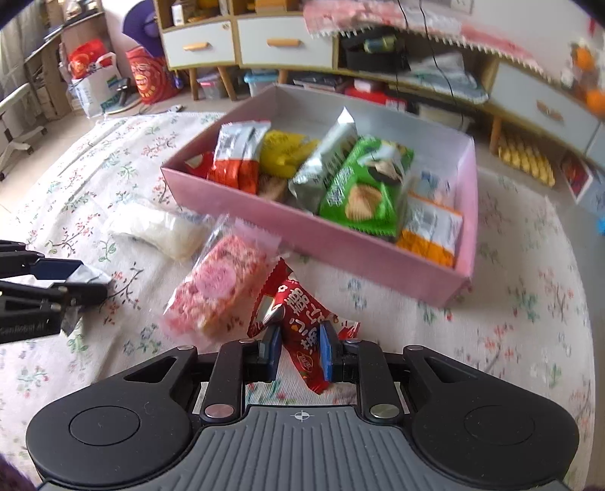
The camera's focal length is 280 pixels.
* **red snack packet pixel:** (298, 325)
* **pink box position in the image:** (377, 261)
* **the point at (512, 83) camera range:** 585 mm
